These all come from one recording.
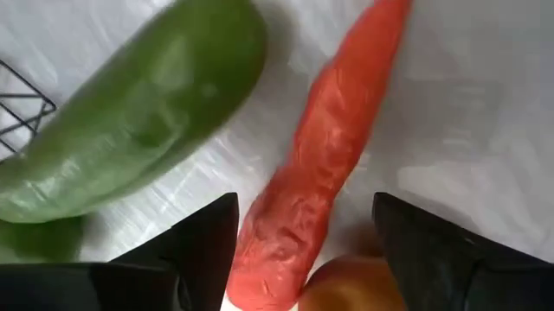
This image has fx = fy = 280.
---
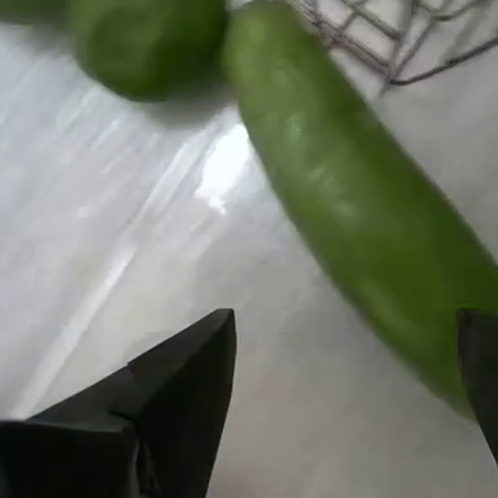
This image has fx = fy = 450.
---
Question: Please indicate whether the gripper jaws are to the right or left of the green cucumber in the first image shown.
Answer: right

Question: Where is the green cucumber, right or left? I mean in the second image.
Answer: right

